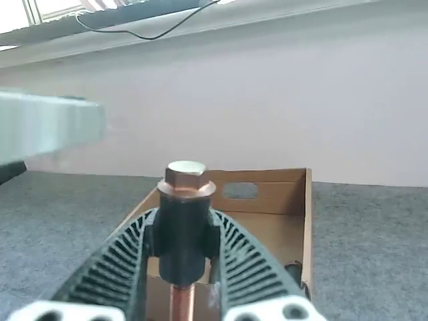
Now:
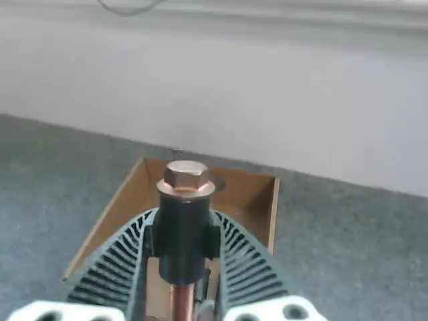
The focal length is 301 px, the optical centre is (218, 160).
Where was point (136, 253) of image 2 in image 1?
on the gripper
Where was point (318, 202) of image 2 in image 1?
[362, 204]
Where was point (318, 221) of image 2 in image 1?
[365, 219]
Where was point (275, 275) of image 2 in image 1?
on the gripper
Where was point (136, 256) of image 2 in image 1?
on the gripper
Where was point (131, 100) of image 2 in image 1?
[164, 136]
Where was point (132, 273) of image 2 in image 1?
on the gripper
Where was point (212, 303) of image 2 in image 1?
hidden
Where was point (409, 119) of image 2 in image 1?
out of view
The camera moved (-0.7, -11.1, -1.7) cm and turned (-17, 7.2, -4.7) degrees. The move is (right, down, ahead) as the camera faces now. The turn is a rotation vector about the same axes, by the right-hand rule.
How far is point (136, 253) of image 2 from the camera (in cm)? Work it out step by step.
Same point in image 1: it moves with the camera, so can't triangulate
Depth by eye ≈ 9.9 cm
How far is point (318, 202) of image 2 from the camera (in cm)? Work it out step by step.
Same point in image 1: (362, 204)
Lens distortion: small
Corrected for the turn = (362, 204) rotated by (17, -7.2, 4.7) degrees = (317, 124)
Shift in y = 124 − 202 = -78 px
Pixels from centre = 124 − 160 = -36 px
Depth = (focal length × move down − pixels from centre × move ahead) ÷ shift = (301 × (-11.1) − (-36) × (-1.7)) ÷ (-78) = (-3341.1 − 61.2) ÷ (-78) = -3402.3 ÷ (-78) = 43.6 cm
